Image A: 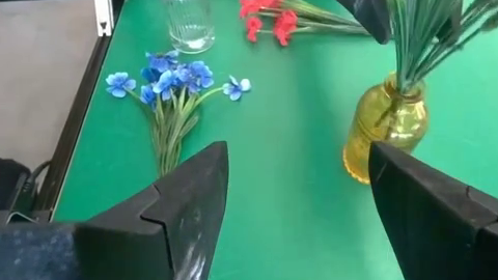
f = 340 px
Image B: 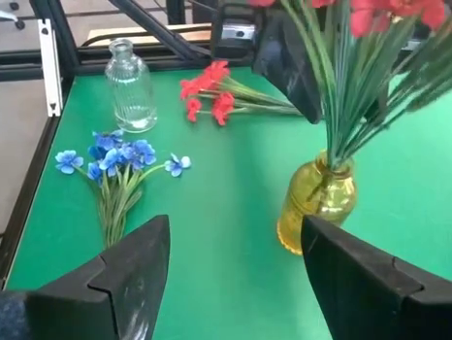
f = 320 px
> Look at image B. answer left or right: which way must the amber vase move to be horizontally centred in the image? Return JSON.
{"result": "left"}
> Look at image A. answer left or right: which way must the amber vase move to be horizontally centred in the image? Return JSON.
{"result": "left"}
